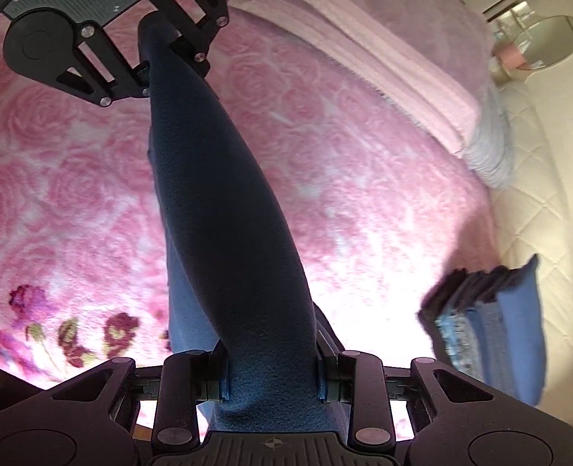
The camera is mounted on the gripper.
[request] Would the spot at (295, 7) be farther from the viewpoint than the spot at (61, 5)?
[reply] yes
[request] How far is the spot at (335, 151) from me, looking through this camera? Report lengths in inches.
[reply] Around 27.8 in.
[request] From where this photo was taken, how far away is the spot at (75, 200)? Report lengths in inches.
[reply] 14.9 in, roughly.
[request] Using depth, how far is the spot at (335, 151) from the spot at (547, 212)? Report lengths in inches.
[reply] roughly 32.4 in
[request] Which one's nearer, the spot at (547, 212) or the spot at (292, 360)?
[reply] I'd say the spot at (292, 360).
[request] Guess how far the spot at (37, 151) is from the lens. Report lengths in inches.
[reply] It's about 14.3 in away.
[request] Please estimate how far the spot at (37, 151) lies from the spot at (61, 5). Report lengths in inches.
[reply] That's roughly 14.5 in.
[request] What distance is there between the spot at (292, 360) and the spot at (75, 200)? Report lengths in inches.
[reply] Straight line: 15.7 in.
